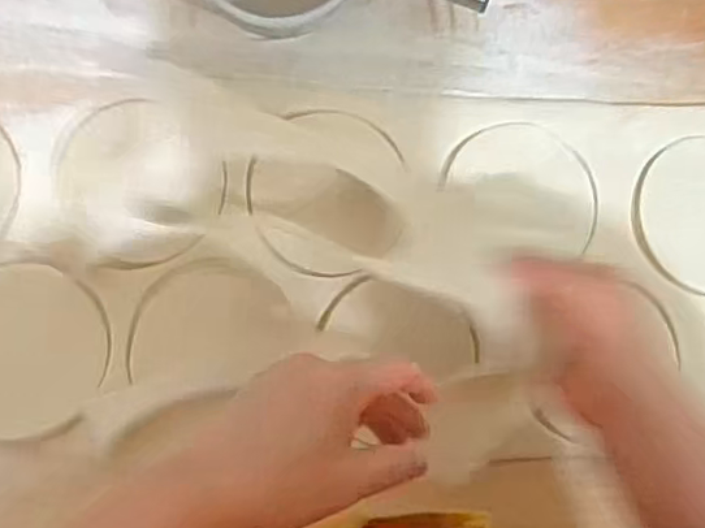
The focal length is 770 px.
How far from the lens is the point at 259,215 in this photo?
580 millimetres

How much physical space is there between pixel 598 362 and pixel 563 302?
0.133 feet

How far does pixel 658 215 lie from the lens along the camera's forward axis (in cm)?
57.5

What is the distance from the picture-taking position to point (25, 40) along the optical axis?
61.6 centimetres

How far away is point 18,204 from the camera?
23.07 inches

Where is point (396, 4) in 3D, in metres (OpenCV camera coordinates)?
(0.037, -0.203, 0.627)

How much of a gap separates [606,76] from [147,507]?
47.5 cm

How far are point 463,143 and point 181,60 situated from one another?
222 millimetres

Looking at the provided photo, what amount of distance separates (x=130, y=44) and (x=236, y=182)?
0.134 meters

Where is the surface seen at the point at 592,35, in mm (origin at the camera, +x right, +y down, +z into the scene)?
(194, -181, 617)

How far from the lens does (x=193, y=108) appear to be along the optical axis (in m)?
0.599

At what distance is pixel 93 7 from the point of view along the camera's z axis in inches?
24.49

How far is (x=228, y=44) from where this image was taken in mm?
615

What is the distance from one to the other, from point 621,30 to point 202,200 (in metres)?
0.357

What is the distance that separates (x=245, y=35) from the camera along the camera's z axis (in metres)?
0.620

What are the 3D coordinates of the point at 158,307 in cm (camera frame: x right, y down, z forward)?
(-13.7, 3.3, 56.4)

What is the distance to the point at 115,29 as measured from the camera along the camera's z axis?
2.024 ft

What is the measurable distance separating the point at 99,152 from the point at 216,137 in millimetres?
85
